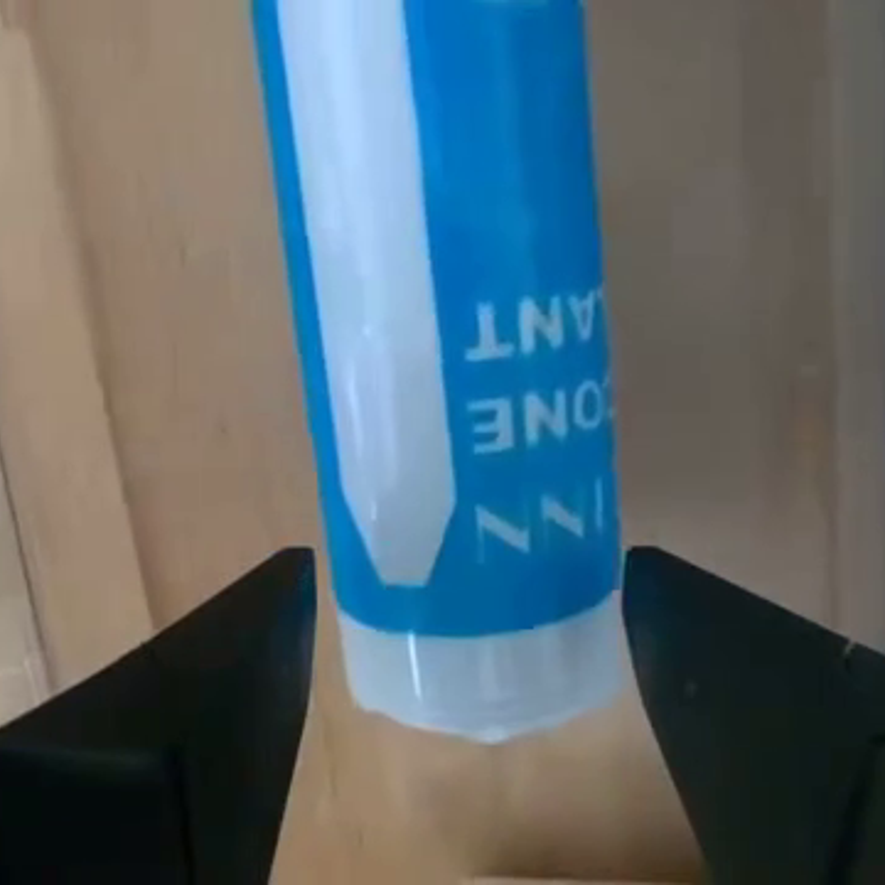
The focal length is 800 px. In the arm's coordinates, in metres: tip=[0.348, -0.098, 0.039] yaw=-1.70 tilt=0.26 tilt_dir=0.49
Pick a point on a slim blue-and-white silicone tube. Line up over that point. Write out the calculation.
Slim blue-and-white silicone tube: pixel (426, 89)
Where the gripper would land: (475, 588)
Offset right in the image ≈ -0.005 m
Offset up in the image ≈ 0.061 m
Image right, in the arm's axes = (cos(yaw), sin(yaw)) = (cos(-1.70), sin(-1.70)) = (-0.129, -0.992)
Image up, in the arm's axes = (-sin(yaw), cos(yaw)) = (0.992, -0.129)
Move = offset right × image right + offset up × image up = -0.005 × (-0.129, -0.992) + 0.061 × (0.992, -0.129) = (0.061, -0.003) m
Goal = tip + move = (0.348, -0.098) + (0.061, -0.003) = (0.409, -0.101) m
Distance to move = √(0.061² + (-0.003)²) = 0.061 m
Already lined up (within 0.02 m)? 0.061 ≥ 0.02, so no
